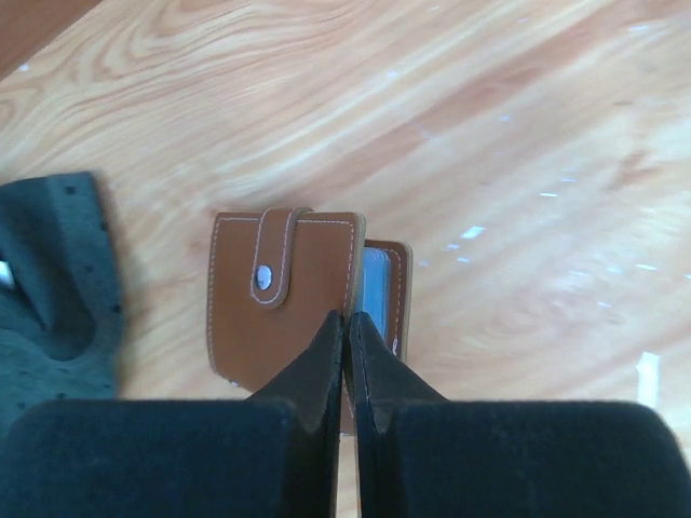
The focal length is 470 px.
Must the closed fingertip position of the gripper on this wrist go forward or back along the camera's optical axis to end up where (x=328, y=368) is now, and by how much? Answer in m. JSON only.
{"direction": "back", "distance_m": 0.052}

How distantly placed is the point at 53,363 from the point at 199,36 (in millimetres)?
168

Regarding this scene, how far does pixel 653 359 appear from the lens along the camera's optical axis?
0.682 feet

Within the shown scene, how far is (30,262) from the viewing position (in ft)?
0.649

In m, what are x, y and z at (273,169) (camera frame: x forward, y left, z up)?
(0.229, 0.035, 0.043)

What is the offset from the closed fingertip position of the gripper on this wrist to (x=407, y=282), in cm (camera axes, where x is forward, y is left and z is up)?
(0.9, -1.9, 1.2)

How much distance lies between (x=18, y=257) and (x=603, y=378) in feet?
0.862

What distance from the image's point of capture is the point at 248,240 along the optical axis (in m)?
0.185

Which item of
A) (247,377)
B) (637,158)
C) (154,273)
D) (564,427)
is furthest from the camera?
(154,273)

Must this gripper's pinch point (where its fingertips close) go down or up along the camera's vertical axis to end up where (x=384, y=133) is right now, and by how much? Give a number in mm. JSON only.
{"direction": "up", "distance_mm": 80}

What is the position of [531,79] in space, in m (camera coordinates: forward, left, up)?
(0.212, -0.086, 0.082)

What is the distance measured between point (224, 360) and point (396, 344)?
0.073 m

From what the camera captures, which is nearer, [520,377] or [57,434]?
[57,434]

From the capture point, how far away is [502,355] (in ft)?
0.711

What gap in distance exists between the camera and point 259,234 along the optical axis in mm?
180

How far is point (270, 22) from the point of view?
8.94 inches

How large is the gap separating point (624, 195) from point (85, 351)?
0.247 metres

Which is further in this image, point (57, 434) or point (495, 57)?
point (495, 57)

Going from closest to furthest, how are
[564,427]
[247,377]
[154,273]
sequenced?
[564,427]
[247,377]
[154,273]

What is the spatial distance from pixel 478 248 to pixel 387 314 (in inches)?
3.21

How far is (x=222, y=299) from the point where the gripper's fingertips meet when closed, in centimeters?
6.6

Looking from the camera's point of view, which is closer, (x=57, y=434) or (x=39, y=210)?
(x=57, y=434)

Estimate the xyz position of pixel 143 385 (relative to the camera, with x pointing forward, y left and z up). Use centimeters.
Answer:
(24.0, 10.4, -6.5)

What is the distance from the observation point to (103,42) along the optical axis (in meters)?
0.238

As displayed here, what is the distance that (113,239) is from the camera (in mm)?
240

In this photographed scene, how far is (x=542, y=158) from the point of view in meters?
0.212

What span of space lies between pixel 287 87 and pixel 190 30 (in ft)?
0.190
